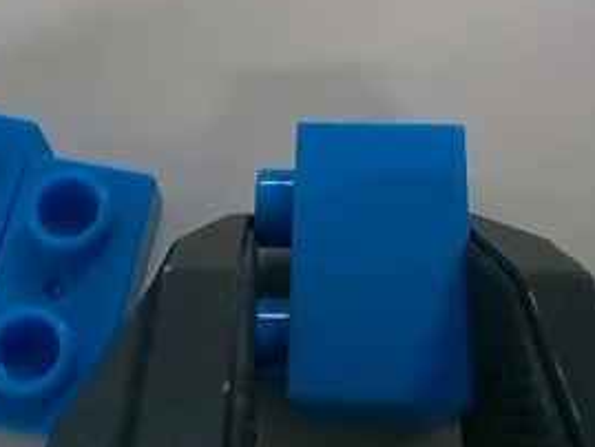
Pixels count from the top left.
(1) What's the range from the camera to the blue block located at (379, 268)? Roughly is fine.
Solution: 9 centimetres
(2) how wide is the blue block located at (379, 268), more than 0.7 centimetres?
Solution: Yep
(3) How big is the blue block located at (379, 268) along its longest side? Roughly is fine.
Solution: 3 centimetres
